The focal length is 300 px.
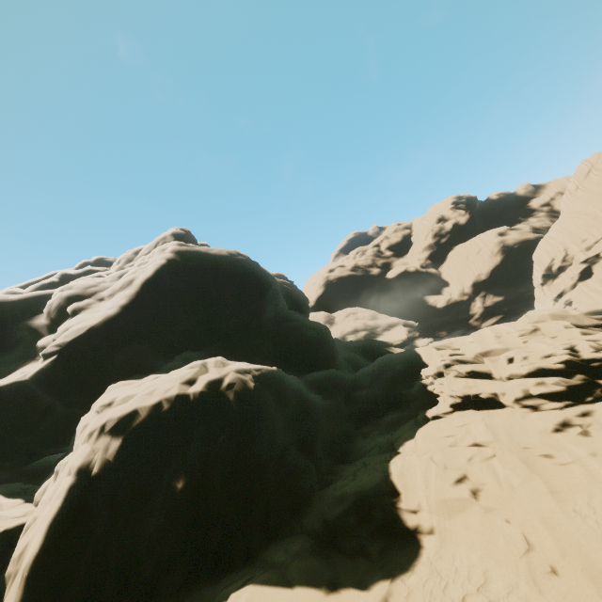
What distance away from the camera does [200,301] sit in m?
26.2

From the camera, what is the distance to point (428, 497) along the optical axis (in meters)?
9.49

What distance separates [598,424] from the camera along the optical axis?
30.8 ft

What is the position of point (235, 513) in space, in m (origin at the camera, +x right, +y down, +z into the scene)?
(-2.16, 7.01, 9.95)

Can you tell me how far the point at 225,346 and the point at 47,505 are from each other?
48.6 feet

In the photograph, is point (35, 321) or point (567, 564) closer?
point (567, 564)

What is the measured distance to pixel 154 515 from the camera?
9172 mm

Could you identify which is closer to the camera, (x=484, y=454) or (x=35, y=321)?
(x=484, y=454)

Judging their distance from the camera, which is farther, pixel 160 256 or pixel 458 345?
pixel 160 256

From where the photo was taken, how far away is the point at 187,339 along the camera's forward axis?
81.3 ft

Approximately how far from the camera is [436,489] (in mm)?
9539

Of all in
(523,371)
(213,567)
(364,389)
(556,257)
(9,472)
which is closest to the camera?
(213,567)

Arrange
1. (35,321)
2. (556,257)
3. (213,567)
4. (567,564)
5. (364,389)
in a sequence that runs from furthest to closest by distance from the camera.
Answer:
(556,257) > (35,321) > (364,389) > (213,567) > (567,564)

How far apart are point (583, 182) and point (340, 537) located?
8415 cm

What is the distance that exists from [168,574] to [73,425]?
11714 mm

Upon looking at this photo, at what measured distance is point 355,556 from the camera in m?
8.68

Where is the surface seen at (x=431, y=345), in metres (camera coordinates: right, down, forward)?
(7.54, 2.59, 17.42)

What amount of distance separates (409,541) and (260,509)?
188 inches

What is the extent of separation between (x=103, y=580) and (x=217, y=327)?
60.9ft

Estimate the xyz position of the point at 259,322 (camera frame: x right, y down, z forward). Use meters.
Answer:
(-4.09, 2.07, 29.44)

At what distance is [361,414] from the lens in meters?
19.9

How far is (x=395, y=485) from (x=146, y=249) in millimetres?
39997

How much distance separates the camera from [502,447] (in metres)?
10.1
